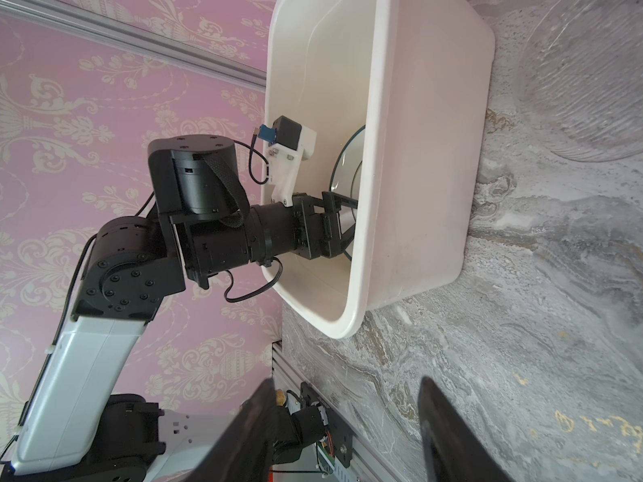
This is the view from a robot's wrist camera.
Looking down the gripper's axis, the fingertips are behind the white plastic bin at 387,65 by 15 centimetres.
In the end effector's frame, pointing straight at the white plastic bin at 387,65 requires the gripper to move up.
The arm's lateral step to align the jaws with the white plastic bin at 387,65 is 3 centimetres to the right.
